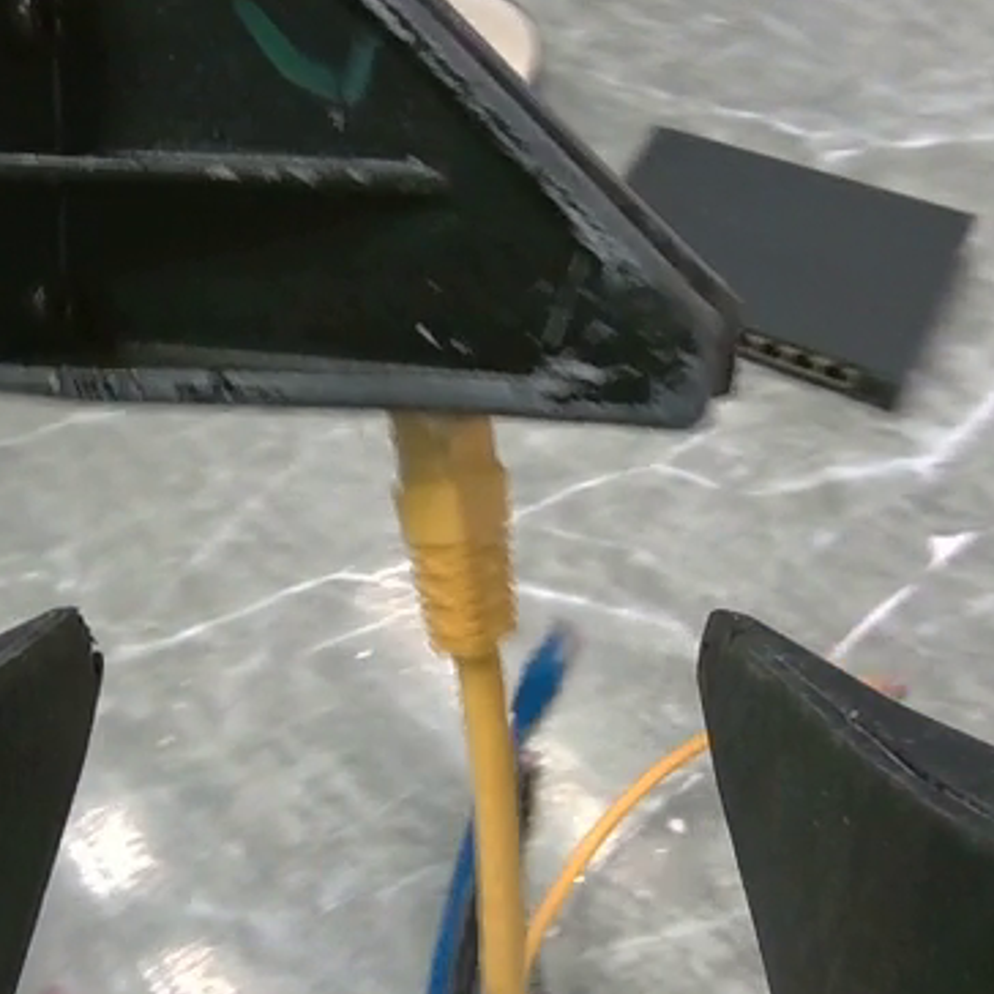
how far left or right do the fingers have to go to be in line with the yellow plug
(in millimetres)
8 mm right.

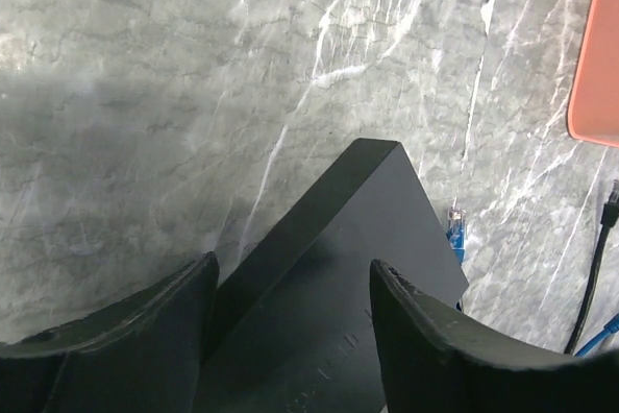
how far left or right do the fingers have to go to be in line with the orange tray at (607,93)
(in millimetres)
206 mm right.

